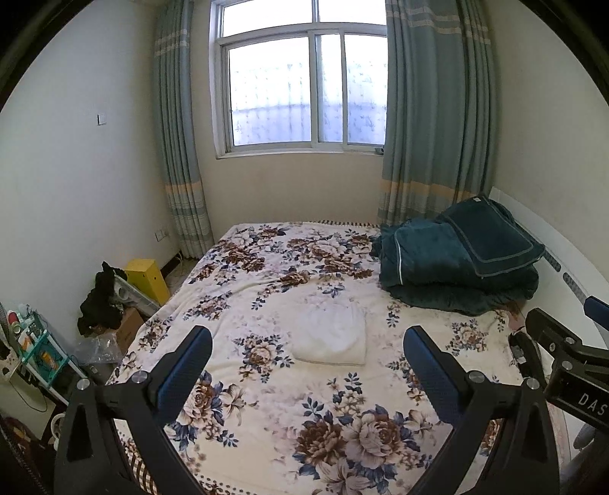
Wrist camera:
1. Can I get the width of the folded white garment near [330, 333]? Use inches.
It measures about 10.9 inches.
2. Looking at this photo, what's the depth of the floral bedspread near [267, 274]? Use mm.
Maybe 1167 millimetres.
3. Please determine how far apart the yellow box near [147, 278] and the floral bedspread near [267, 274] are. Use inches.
Straight line: 42.7 inches.
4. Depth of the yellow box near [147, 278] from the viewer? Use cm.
150.6 centimetres, roughly.
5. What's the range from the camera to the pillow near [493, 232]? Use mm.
The pillow near [493, 232] sits about 826 millimetres away.
